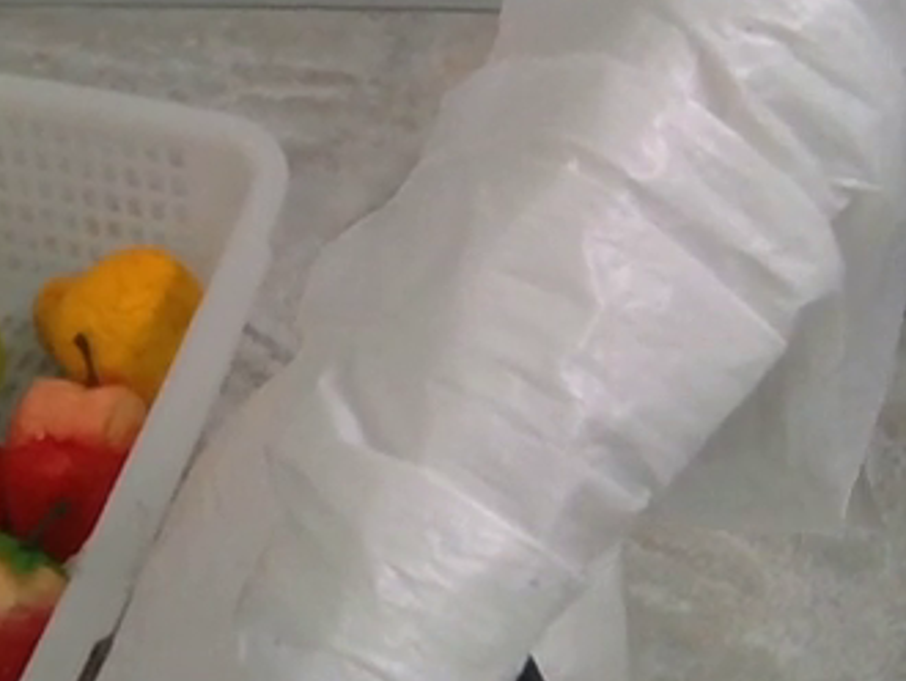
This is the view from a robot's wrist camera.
Splitting the image down the middle, would the right piece hold more or less of the white lattice basket at pixel [196, 138] than the left piece?
[a] more
[b] less
-> b
If the image were cropped to keep only x < width / 2, would the part of the white lattice basket at pixel [196, 138] be cut out?
[a] yes
[b] no
-> b
